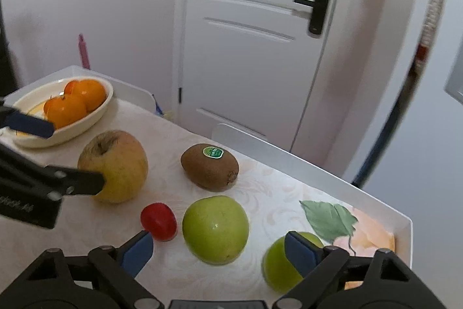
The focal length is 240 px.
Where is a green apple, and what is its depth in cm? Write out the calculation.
Location: (216, 227)
Endpoints: (209, 197), (223, 264)
Size in pixels = √((223 - 209)² + (264 - 197)²) = 68 px
True size ≈ 5.5 cm
Distance from the camera = focal length · true size / size in pixels = 240 · 5.5 / 68 = 19.4 cm
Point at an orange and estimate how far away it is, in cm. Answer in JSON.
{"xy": [92, 92], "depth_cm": 32.0}
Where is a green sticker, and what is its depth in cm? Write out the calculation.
Location: (211, 152)
Endpoints: (203, 150), (222, 154)
Size in pixels = √((222 - 203)² + (154 - 150)²) = 19 px
True size ≈ 2.1 cm
Distance from the camera = focal length · true size / size in pixels = 240 · 2.1 / 19 = 26.5 cm
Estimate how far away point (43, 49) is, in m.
0.640
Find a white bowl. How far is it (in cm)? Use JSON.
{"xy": [45, 92], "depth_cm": 35.2}
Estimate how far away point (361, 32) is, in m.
0.715
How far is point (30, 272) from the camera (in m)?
0.061
